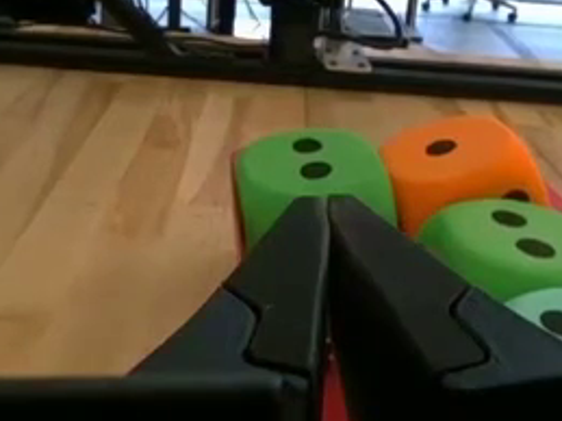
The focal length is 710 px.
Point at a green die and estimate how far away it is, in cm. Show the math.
Location: (298, 163)
Edges: (237, 194), (387, 171)
Apparent size = √((387 − 237)² + (194 − 171)²) = 152 px
Actual size ≈ 7.7 cm
Depth = focal length × actual size ÷ apparent size = 710 × 7.7 ÷ 152 = 36.0 cm
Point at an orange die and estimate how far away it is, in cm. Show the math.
Location: (456, 161)
Edges: (394, 185), (530, 156)
Apparent size = √((530 − 394)² + (185 − 156)²) = 139 px
Actual size ≈ 6.8 cm
Depth = focal length × actual size ÷ apparent size = 710 × 6.8 ÷ 139 = 34.7 cm
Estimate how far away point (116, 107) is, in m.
0.67
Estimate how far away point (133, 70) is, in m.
0.76
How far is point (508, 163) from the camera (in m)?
0.34
